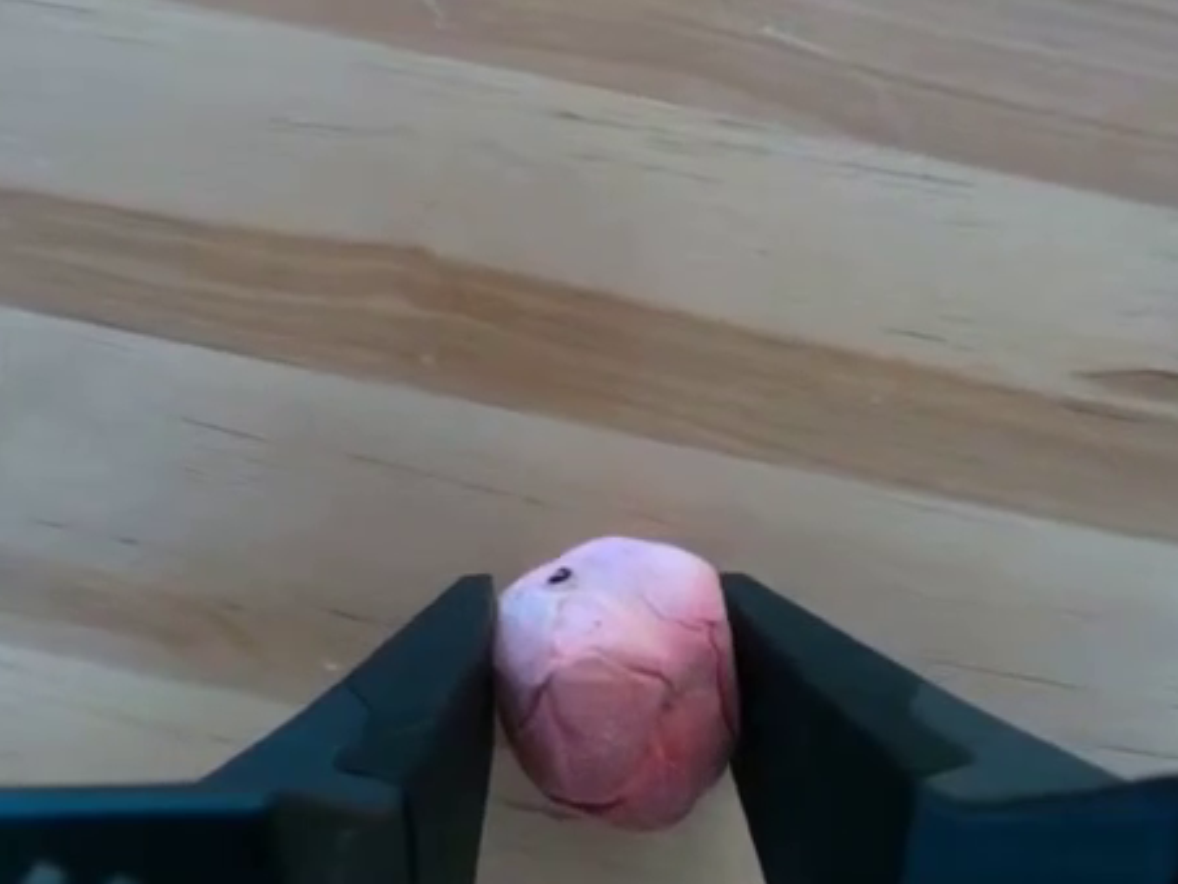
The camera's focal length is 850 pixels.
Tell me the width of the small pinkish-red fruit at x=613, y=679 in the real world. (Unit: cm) approx. 2.5 centimetres
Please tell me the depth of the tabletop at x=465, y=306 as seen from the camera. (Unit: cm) approx. 11.2 centimetres
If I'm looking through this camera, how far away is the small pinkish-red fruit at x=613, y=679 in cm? approx. 8.3 centimetres
